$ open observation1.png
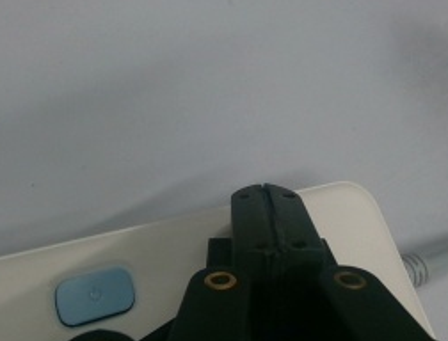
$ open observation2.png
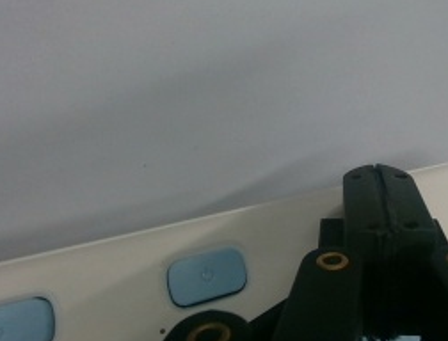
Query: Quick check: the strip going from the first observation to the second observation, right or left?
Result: right
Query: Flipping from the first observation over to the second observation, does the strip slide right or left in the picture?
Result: right
